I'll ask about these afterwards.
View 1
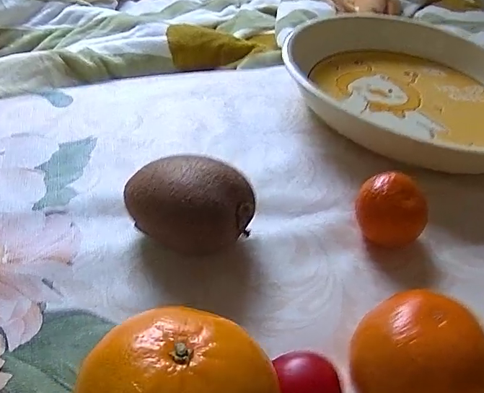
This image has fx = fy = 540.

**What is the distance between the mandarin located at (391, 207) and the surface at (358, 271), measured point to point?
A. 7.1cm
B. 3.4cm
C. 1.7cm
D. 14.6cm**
B.

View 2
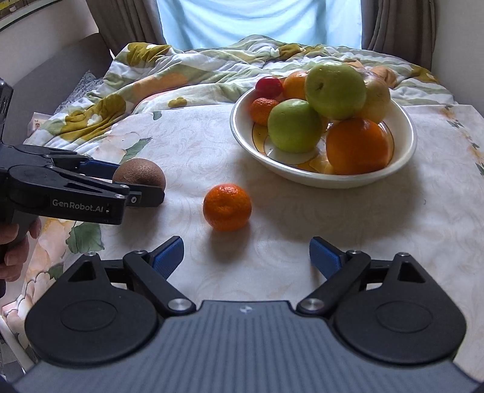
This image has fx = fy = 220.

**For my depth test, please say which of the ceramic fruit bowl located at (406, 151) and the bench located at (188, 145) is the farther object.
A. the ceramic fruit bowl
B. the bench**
B.

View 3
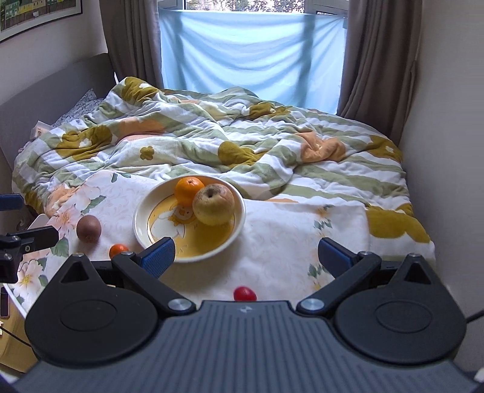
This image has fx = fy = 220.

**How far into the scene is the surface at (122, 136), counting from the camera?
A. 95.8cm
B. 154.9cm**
A.

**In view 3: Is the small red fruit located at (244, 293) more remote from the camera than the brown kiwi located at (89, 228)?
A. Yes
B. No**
B.

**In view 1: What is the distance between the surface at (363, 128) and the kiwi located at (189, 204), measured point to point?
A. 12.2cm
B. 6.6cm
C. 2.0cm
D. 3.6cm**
A.

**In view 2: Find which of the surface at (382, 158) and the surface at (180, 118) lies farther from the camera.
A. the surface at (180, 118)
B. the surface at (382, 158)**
A.

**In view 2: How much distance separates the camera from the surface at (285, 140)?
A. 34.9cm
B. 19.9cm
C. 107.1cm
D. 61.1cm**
B.

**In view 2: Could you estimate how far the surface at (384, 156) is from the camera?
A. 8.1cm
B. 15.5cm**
B.

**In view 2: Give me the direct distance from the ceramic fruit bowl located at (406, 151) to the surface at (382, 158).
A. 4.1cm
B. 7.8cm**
A.

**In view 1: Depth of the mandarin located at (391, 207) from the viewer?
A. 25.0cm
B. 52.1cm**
A.

